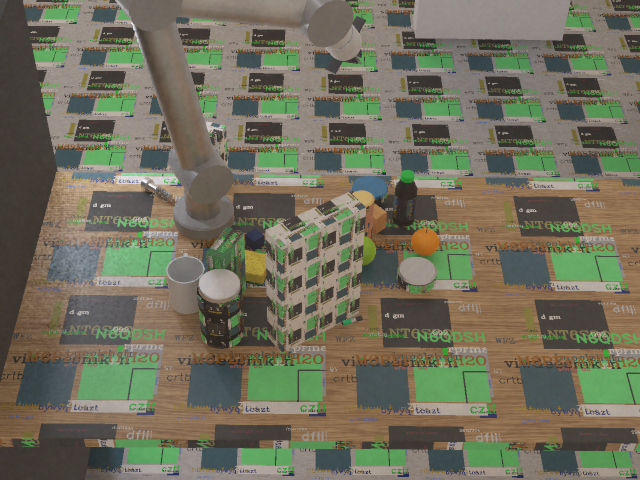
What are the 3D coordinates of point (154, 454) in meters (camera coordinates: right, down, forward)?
(-0.467, 0.605, 2.949)

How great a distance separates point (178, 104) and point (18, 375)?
62.5 centimetres

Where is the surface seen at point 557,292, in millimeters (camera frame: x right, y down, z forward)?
(514, 114, 2263)

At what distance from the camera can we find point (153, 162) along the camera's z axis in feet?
12.630

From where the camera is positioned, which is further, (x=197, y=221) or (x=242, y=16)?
(x=197, y=221)

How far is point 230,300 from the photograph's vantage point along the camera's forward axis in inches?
80.20

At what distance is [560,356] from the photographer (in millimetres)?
2136

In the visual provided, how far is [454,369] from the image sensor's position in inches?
82.90

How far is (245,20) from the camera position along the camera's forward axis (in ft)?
6.569

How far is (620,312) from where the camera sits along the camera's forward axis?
7.300 ft

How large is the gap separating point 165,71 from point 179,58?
3.7 cm

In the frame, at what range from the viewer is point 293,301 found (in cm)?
203.8

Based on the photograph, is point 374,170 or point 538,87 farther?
point 538,87

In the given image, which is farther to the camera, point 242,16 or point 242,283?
point 242,283

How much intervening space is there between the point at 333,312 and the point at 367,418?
0.243m

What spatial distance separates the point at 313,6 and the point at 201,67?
2.336 m

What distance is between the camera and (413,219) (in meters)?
2.403
